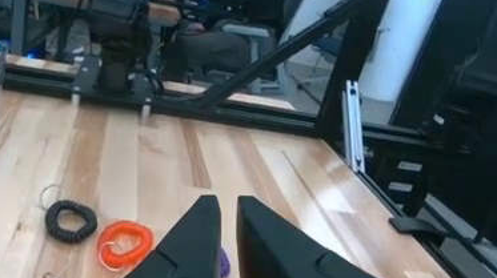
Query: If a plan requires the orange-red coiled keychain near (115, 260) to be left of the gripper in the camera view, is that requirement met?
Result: yes
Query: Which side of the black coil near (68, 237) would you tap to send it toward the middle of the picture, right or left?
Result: left
